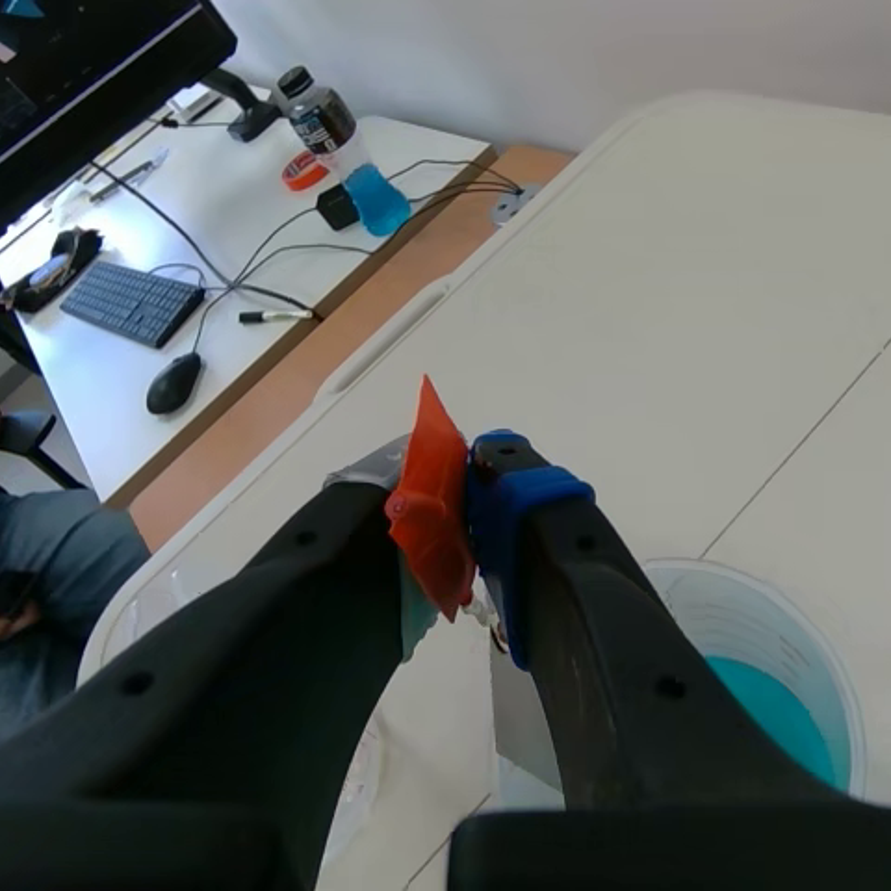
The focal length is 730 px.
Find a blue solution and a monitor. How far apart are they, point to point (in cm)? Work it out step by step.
Blue solution: at (381, 203), depth ≈ 95.8 cm
Monitor: at (41, 82), depth ≈ 107.4 cm
Offset across the image ≈ 58.2 cm
Depth offset = 107.4 - 95.8 = 11.6 cm
Straight-line distance = √(offset across the image² + depth offset²) = √(58.2² + 11.6²) = 59.3 cm
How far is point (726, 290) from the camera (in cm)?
39.0
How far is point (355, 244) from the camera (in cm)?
98.9
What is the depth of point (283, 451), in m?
0.45
